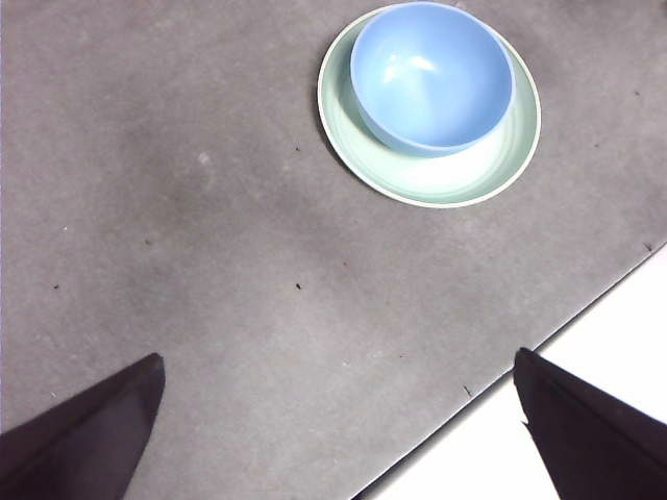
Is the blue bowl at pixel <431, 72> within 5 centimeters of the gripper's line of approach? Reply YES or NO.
NO
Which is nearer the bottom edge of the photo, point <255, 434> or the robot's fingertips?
point <255, 434>
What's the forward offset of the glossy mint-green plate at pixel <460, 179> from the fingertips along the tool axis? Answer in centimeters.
approx. 31 centimeters
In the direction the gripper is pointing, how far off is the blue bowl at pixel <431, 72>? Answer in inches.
approx. 15 inches
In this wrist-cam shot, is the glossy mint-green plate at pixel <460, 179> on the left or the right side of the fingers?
right
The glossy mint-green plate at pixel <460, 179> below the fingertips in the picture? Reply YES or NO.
NO
